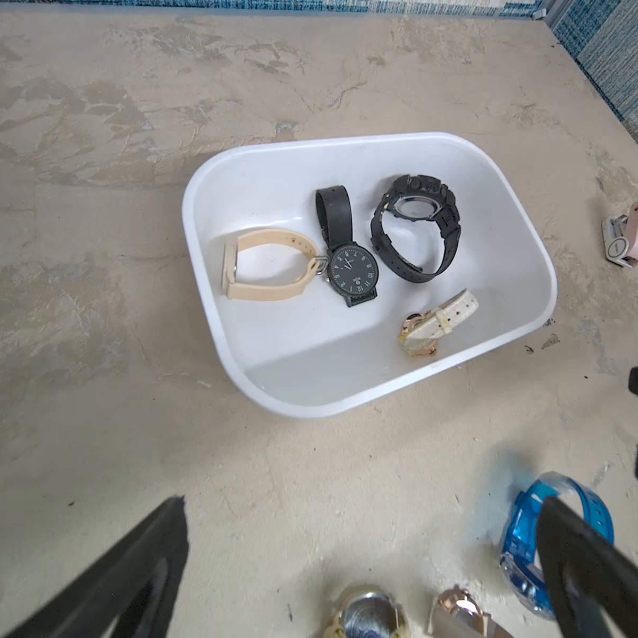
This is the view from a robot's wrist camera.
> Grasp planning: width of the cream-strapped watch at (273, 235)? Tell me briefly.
2.8 inches
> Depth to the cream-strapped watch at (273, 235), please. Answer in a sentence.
The depth is 10.4 inches.
